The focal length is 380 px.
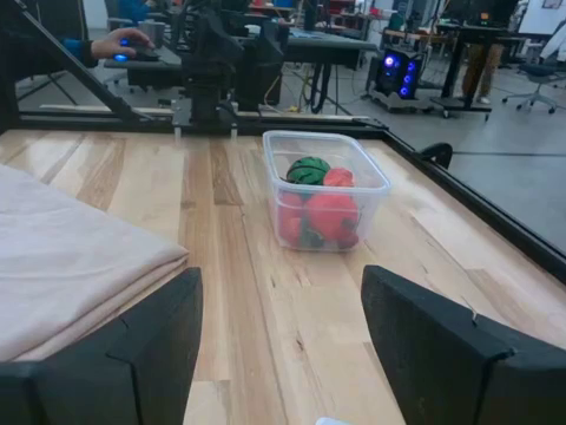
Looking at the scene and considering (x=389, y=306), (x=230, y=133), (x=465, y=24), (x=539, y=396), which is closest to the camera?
(x=539, y=396)

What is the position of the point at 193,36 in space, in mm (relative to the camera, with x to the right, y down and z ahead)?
(-125, -245, 523)

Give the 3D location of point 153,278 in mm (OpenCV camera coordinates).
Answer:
(-118, 60, 340)

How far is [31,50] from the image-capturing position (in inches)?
24.65

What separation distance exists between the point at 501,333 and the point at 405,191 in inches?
21.62

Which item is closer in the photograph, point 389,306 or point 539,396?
point 539,396

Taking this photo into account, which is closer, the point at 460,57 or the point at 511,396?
the point at 511,396

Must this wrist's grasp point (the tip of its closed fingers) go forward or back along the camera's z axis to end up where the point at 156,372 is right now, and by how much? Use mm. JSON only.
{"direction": "back", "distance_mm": 44}

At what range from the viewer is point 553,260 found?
448 mm

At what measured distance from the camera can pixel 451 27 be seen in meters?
4.412

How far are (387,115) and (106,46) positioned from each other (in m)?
3.829

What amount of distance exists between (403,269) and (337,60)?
3.036 ft

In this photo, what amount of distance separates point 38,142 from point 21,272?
1.246ft

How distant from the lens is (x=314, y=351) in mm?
305

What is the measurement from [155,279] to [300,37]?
984 millimetres

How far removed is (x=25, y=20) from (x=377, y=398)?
728mm

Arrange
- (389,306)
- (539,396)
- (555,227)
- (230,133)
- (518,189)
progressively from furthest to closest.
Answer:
1. (518,189)
2. (555,227)
3. (230,133)
4. (389,306)
5. (539,396)

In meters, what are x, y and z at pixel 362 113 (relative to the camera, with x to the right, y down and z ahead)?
(0.857, -1.079, 4.304)

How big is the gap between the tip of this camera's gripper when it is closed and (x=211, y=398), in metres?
0.187

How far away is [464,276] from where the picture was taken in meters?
0.420

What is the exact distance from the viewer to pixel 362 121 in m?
0.872

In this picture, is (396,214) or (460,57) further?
(460,57)

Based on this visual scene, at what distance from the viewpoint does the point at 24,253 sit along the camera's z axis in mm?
346

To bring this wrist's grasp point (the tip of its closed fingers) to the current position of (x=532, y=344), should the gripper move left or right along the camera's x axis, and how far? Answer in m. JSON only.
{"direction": "right", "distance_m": 0.041}

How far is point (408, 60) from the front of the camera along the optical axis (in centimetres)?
440.0

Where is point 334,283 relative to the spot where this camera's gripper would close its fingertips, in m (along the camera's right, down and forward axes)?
(0.049, 0.051, 0.271)

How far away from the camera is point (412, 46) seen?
4727 mm
